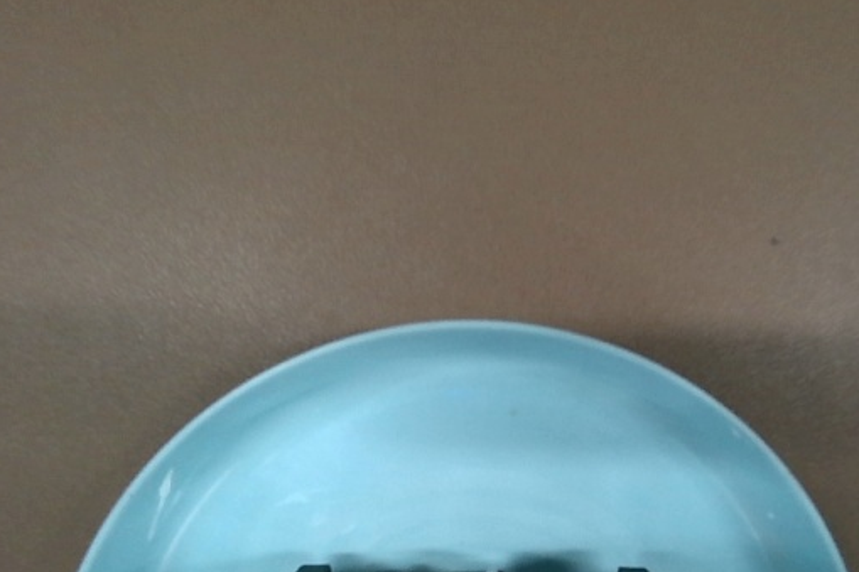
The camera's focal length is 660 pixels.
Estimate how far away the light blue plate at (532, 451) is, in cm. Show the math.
True size ~ 15.4 cm
Opposite edges: (119, 502), (813, 506)
Size in pixels = sqrt((813 - 119)**2 + (506 - 502)**2) = 694 px
Depth = focal length * true size / size in pixels = 660 * 15.4 / 694 = 14.6 cm
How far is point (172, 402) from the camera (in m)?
0.16
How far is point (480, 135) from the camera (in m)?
0.16
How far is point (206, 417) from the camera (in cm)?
14.0
